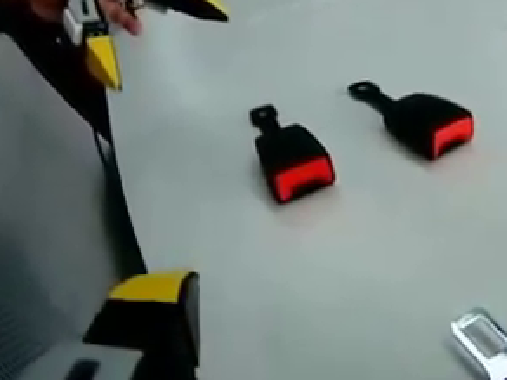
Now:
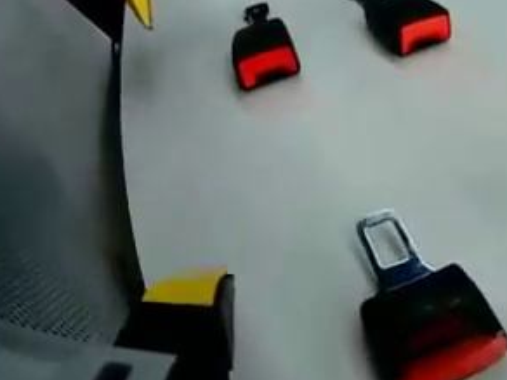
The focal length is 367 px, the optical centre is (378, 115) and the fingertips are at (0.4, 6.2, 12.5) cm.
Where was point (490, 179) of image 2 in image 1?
out of view
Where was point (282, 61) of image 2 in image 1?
[318, 173]
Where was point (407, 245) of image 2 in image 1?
[503, 334]
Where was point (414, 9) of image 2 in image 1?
[437, 113]
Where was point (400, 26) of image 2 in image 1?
[431, 132]
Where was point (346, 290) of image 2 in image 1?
out of view
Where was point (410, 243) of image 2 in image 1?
[506, 331]
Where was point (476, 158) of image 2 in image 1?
out of view
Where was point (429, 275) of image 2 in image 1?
out of view
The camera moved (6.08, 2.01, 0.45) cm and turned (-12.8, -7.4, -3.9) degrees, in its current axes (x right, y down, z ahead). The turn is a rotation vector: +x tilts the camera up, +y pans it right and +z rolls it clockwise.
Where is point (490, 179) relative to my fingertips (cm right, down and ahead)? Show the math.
In image 1: out of view, so can't triangulate
Depth ≈ 19.2 cm
Right of the camera ≈ 6.1 cm
Down from the camera ≈ 3.5 cm
Offset = (right, down, depth) − fingertips = (6.1, 3.5, 19.2) − (0.4, 6.2, 12.5) = (5.7, -2.7, 6.7) cm
Between the fingers? no
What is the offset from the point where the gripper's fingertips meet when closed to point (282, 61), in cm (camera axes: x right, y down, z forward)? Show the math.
In image 1: (318, 173)
Lens distortion: small
With the camera's turn undone = (318, 173) rotated by (12.8, 7.4, 3.9) degrees = (365, 88)
Disparity in x = 365 − 282 = 83 px
Pixels from centre = 365 − 378 = -13 px
Depth = (focal length × move right − pixels from centre × move ahead) ÷ disparity = (367 × 6.08 − (-13) × 0.45) ÷ 83 = (2231.36 − (-5.85)) ÷ 83 = 2237.21 ÷ 83 = 27.0 cm
Right of the camera ≈ -7.3 cm
Down from the camera ≈ -4.1 cm
Offset = (right, down, depth) − fingertips = (-7.3, -4.1, 27.0) − (0.4, 6.2, 12.5) = (-7.7, -10.3, 14.5) cm
Between the fingers? no
